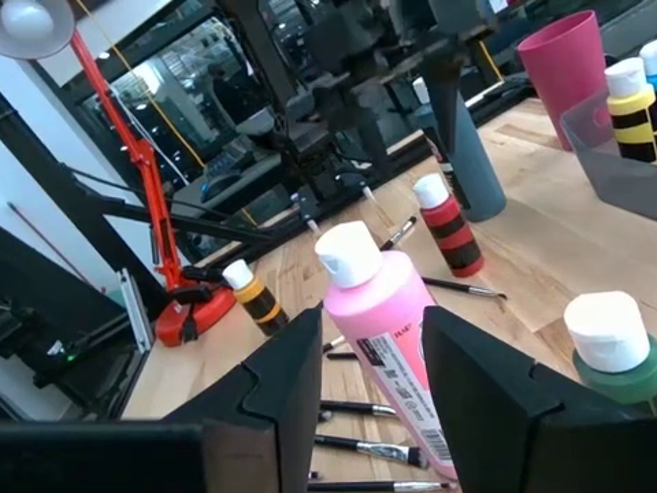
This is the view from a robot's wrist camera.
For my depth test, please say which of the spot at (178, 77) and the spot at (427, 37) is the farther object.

the spot at (178, 77)

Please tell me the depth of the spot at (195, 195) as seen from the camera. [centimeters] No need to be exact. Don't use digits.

one hundred twenty-eight centimetres

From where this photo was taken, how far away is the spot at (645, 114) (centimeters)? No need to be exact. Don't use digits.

thirty-seven centimetres

